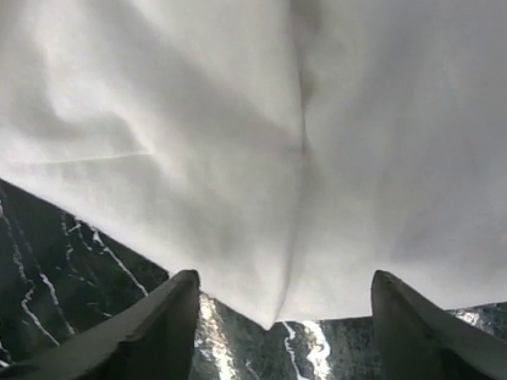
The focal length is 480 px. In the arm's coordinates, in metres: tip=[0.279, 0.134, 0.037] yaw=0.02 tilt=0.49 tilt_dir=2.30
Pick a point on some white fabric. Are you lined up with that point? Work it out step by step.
White fabric: at (291, 108)
Spot straight below the gripper: (304, 247)
Offset right in the picture ≈ -0.002 m
Offset up in the picture ≈ 0.052 m
Picture right, in the arm's axes = (cos(yaw), sin(yaw)) = (cos(0.02), sin(0.02)) = (1.000, 0.020)
Picture up, in the arm's axes = (-sin(yaw), cos(yaw)) = (-0.020, 1.000)
Move = offset right × picture right + offset up × picture up = -0.002 × (1.000, 0.020) + 0.052 × (-0.020, 1.000) = (-0.003, 0.052) m
Goal = tip + move = (0.279, 0.134) + (-0.003, 0.052) = (0.276, 0.186) m
Distance to move = √((-0.003)² + 0.052²) = 0.052 m
Lined up (within 0.02 m)? 0.052 ≥ 0.02, so no
